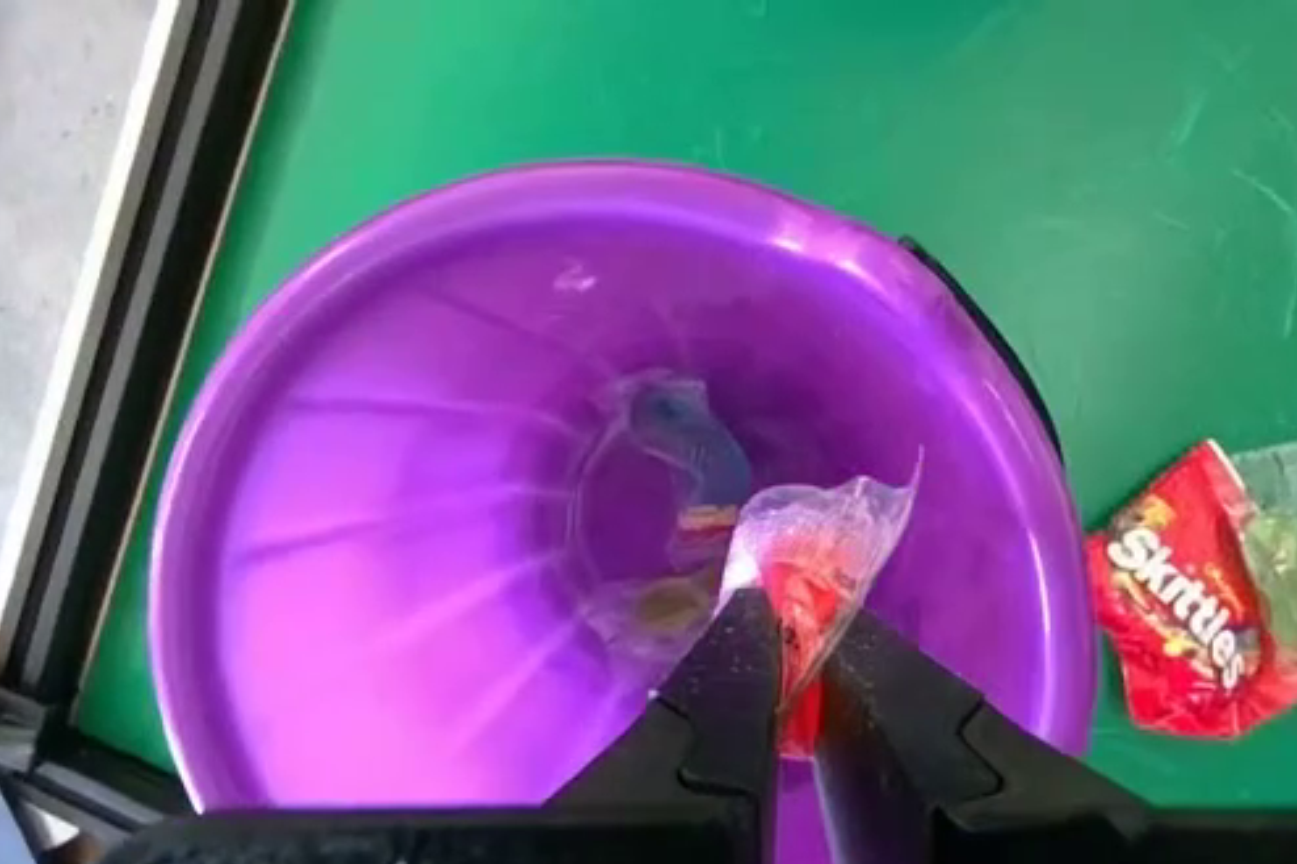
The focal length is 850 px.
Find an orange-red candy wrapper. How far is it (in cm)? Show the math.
Pixel: (1230, 605)
Edge pixels: (1196, 447), (1270, 718)
Apparent size = sqrt((1270 - 1196)^2 + (718 - 447)^2) = 281 px
Physical size ≈ 8.6 cm
Distance from the camera = focal length * physical size / apparent size = 850 * 8.6 / 281 = 26.0 cm
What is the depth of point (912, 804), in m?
0.06
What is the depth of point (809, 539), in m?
0.11
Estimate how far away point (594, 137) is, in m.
0.27
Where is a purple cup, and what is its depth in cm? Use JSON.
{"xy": [403, 516], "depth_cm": 21.2}
